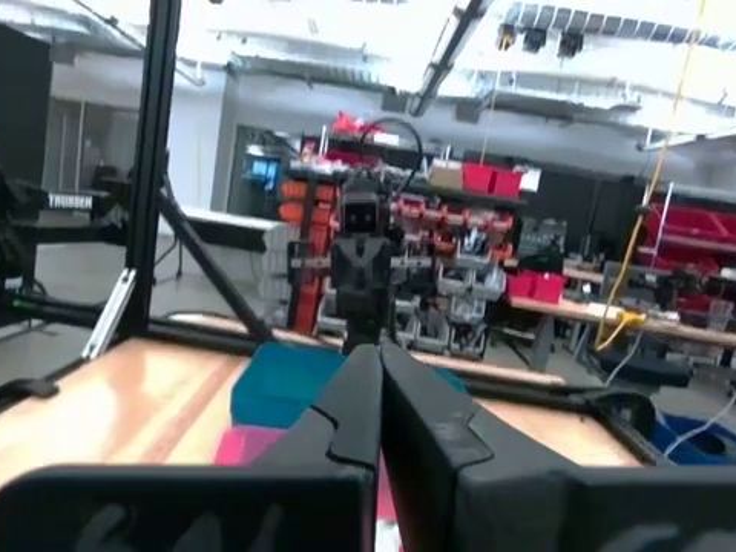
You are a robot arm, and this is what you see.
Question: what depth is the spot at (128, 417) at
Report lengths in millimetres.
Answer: Roughly 489 mm.

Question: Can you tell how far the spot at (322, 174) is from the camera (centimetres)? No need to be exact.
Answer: Around 253 cm.

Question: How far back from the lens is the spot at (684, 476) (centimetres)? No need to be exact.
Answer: Close to 4 cm.

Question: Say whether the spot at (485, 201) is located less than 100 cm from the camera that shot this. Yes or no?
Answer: No

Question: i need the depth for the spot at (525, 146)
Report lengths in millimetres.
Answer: It's roughly 4516 mm from the lens.

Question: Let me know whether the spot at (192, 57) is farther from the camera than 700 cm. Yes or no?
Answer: No

